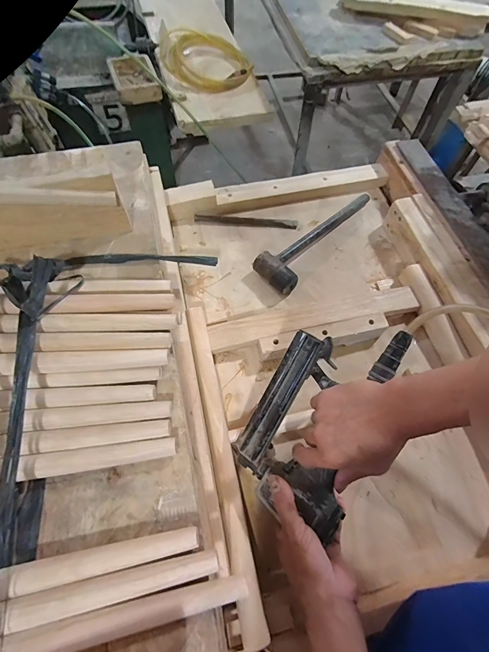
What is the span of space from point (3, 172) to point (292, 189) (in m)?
0.556

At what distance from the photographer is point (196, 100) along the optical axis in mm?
1148

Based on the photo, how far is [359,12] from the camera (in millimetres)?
1080

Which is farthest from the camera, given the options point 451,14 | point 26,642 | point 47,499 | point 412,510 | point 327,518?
point 451,14

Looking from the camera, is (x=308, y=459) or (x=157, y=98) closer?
(x=308, y=459)

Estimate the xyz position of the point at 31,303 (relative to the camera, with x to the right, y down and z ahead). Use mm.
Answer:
(-234, -25, 362)

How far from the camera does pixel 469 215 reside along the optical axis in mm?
651

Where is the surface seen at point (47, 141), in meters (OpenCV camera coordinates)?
(-0.596, -0.557, 0.995)

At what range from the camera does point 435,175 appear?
68.7cm

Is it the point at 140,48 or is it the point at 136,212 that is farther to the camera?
the point at 140,48

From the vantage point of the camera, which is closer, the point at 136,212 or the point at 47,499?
the point at 47,499

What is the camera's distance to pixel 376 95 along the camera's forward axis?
2.263m

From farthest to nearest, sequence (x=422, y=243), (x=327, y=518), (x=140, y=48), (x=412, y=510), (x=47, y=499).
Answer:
(x=140, y=48) → (x=422, y=243) → (x=412, y=510) → (x=327, y=518) → (x=47, y=499)

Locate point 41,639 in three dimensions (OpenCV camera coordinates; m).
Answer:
(-0.174, 0.269, 0.283)

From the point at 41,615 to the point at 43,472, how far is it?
0.388 ft

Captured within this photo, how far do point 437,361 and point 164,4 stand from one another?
1921 mm

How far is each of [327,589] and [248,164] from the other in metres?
2.165

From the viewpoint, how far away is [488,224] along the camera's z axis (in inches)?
31.45

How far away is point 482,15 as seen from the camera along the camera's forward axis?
102.6 centimetres

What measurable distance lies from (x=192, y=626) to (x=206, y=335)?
14.54 inches

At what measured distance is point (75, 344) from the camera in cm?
37.7

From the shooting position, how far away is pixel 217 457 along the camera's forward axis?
1.536 ft

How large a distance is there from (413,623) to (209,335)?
1.443 feet
